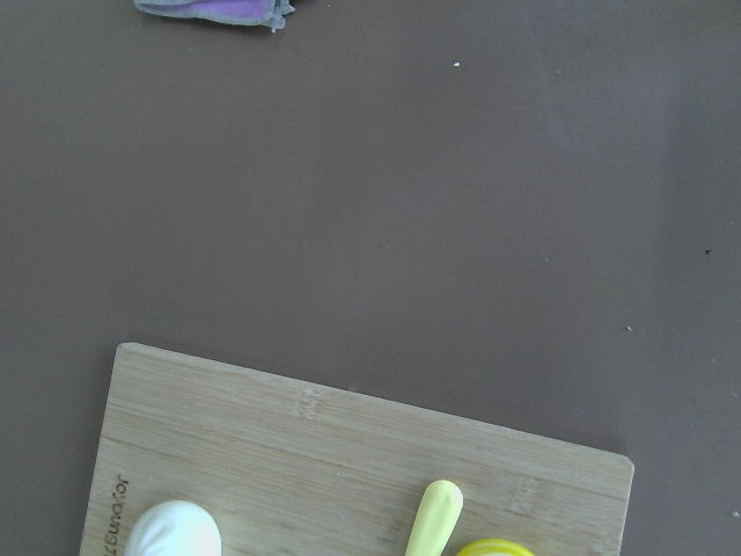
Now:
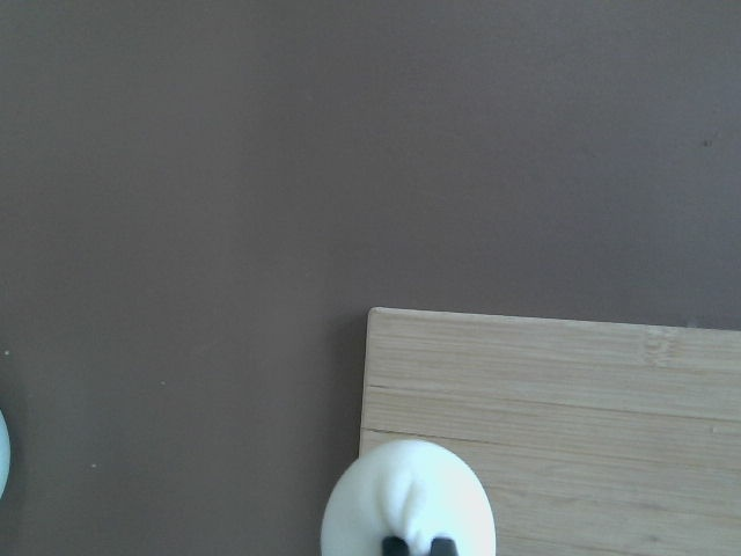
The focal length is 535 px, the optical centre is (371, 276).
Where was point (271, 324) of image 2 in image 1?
[61, 345]
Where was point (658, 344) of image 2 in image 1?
[309, 401]
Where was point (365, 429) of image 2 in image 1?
[103, 436]
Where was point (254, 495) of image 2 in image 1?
[36, 474]
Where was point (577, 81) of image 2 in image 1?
[295, 182]
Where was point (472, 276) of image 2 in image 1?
[203, 327]
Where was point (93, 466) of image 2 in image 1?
out of view
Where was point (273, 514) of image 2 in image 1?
[47, 491]
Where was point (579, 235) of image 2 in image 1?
[281, 306]
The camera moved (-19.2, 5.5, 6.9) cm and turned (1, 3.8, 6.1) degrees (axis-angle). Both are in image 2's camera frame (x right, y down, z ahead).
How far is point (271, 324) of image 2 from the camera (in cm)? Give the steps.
Match in image 1: (61, 345)
Lens distortion: small
With the camera's turn undone = (61, 345) rotated by (-1, -3.8, -6.1) degrees = (21, 394)
Parallax in x = 21 - 271 = -250 px
Pixels from centre = 21 - 371 = -350 px
Depth = (focal length * move right - pixels from centre * move ahead) / parallax = (535 * (-19.2) - (-350) * 6.9) / (-250) = (-10272 - (-2415)) / (-250) = -7857 / (-250) = 31.4 cm
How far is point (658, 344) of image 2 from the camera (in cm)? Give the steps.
Match in image 1: (309, 401)
Lens distortion: small
With the camera's turn undone = (309, 401) rotated by (-1, -3.8, -6.1) degrees = (287, 420)
Parallax in x = 287 - 658 = -371 px
Pixels from centre = 287 - 371 = -84 px
Depth = (focal length * move right - pixels from centre * move ahead) / parallax = (535 * (-19.2) - (-84) * 6.9) / (-371) = (-10272 - (-579.6)) / (-371) = -9692.4 / (-371) = 26.1 cm
